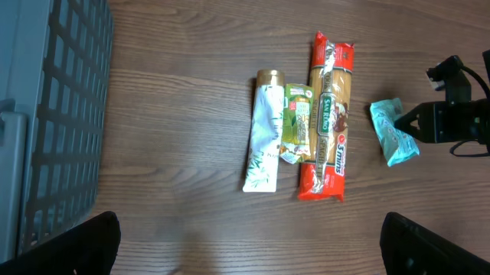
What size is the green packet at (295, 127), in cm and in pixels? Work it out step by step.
Actual size ≈ 13.8 cm
Edge pixels: (294, 163), (298, 84)
Size in the image = √((298 − 294)² + (163 − 84)²) = 79 px
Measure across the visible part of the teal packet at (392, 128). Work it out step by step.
Actual size ≈ 12.4 cm
Edge pixels: (382, 101), (404, 160)
Size in the image = √((404 − 382)² + (160 − 101)²) = 63 px
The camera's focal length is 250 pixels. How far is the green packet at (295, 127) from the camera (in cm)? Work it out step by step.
Distance from the camera = focal length × actual size ÷ size in the image = 250 × 13.8 ÷ 79 = 43.7 cm
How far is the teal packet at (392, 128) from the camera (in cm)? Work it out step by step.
Distance from the camera = focal length × actual size ÷ size in the image = 250 × 12.4 ÷ 63 = 49.2 cm
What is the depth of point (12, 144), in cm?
15.3
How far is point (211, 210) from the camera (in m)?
0.43
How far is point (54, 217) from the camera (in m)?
0.22
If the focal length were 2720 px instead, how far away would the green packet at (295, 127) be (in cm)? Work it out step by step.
Distance from the camera = focal length × actual size ÷ size in the image = 2720 × 13.8 ÷ 79 = 475.1 cm
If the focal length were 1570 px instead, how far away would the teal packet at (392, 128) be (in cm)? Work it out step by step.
Distance from the camera = focal length × actual size ÷ size in the image = 1570 × 12.4 ÷ 63 = 309.0 cm
